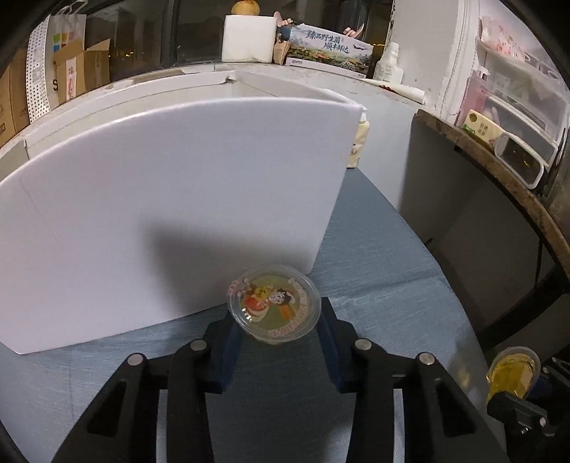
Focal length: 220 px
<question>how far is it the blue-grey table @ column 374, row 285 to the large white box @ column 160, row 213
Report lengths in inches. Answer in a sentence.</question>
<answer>The Euclidean distance from the blue-grey table @ column 374, row 285 to the large white box @ column 160, row 213 measures 6.1 inches.</answer>
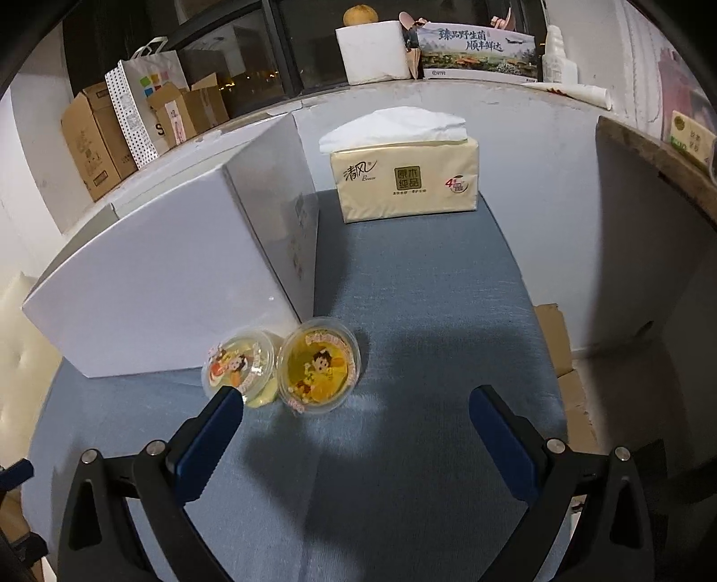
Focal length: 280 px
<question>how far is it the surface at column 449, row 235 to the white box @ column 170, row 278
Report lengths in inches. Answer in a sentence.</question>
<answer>The Euclidean distance from the surface at column 449, row 235 to the white box @ column 170, row 278 measures 8.3 inches.</answer>
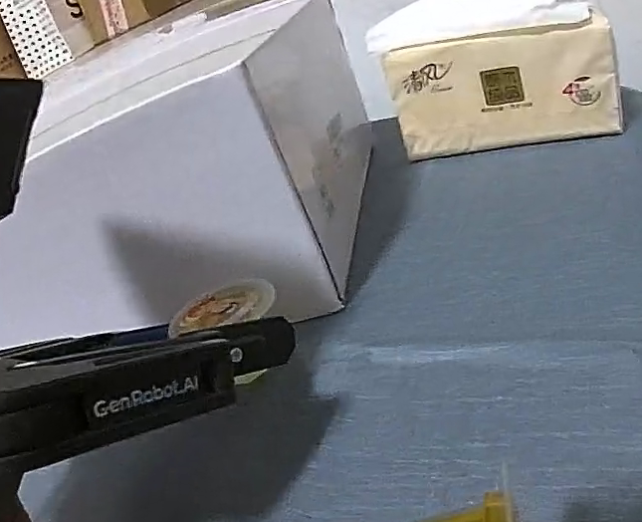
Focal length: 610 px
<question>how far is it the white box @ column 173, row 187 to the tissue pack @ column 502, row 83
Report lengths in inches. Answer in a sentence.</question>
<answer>The Euclidean distance from the white box @ column 173, row 187 to the tissue pack @ column 502, row 83 measures 7.8 inches.</answer>
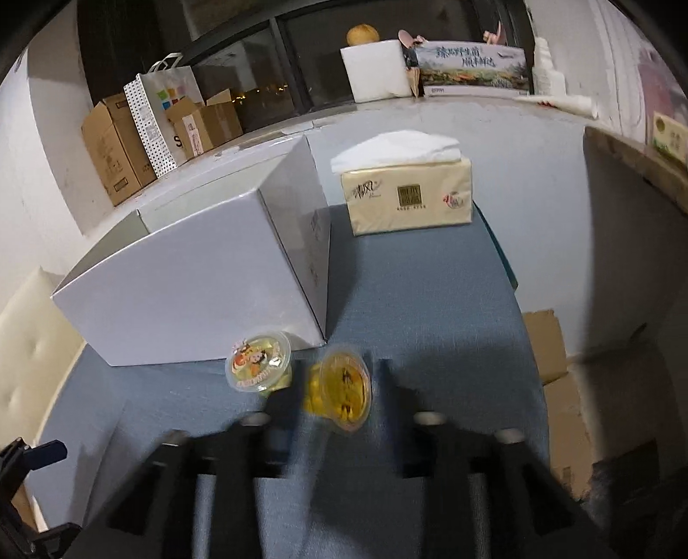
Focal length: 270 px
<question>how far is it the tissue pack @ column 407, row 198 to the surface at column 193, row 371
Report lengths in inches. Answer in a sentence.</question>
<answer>The Euclidean distance from the tissue pack @ column 407, row 198 to the surface at column 193, row 371 measures 10.2 inches.</answer>
